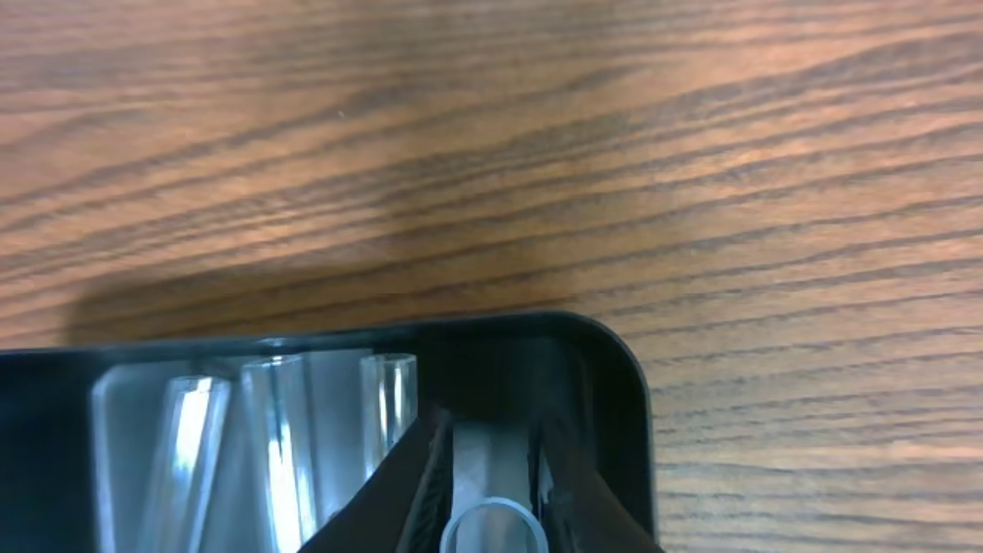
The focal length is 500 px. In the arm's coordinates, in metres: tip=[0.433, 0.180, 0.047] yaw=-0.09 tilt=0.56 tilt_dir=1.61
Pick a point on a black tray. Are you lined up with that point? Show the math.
Black tray: pixel (503, 360)
Going straight down, the gripper lands at: (506, 390)
Gap right in the image ≈ -0.002 m
Gap up in the image ≈ 0.009 m
Image right, in the arm's axes = (cos(yaw), sin(yaw)) = (cos(-0.09), sin(-0.09)) = (0.996, -0.090)
Image up, in the arm's axes = (-sin(yaw), cos(yaw)) = (0.090, 0.996)
Move = gap right × image right + gap up × image up = -0.002 × (0.996, -0.090) + 0.009 × (0.090, 0.996) = (-0.001, 0.009) m
Goal = tip + move = (0.433, 0.180) + (-0.001, 0.009) = (0.432, 0.189) m
Length of the move = √((-0.001)² + 0.009²) = 0.009 m
Lined up (within 0.02 m)? 0.009 < 0.02, so yes
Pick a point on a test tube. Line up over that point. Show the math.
Test tube: pixel (195, 398)
Going straight down, the gripper lands at: (506, 390)
Gap right in the image ≈ -0.101 m
Gap up in the image ≈ -0.006 m
Image right, in the arm's axes = (cos(yaw), sin(yaw)) = (cos(-0.09), sin(-0.09)) = (0.996, -0.090)
Image up, in the arm's axes = (-sin(yaw), cos(yaw)) = (0.090, 0.996)
Move = gap right × image right + gap up × image up = -0.101 × (0.996, -0.090) + (-0.006) × (0.090, 0.996) = (-0.101, 0.003) m
Goal = tip + move = (0.433, 0.180) + (-0.101, 0.003) = (0.332, 0.183) m
Length of the move = √((-0.101)² + 0.003²) = 0.101 m
Lined up already (within 0.02 m)? 0.101 ≥ 0.02, so no
